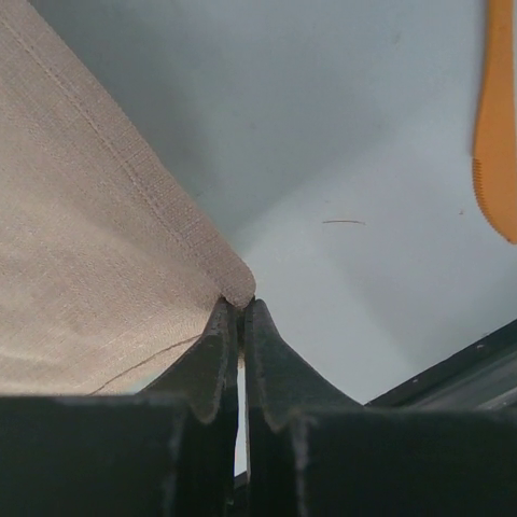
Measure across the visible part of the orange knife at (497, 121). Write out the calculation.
Real size ≈ 1.2 cm
Opposite edges: (476, 123), (515, 121)
Size in the image = √((515 - 476)² + (123 - 121)²) = 39 px
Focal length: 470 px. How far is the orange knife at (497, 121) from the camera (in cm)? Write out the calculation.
Distance from the camera = focal length · real size / size in the image = 470 · 1.2 / 39 = 14.5 cm
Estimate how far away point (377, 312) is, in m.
0.19
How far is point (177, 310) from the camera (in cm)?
17.7
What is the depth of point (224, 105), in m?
0.16
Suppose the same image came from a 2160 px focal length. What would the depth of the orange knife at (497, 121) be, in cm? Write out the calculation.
Distance from the camera = focal length · real size / size in the image = 2160 · 1.2 / 39 = 66.5 cm
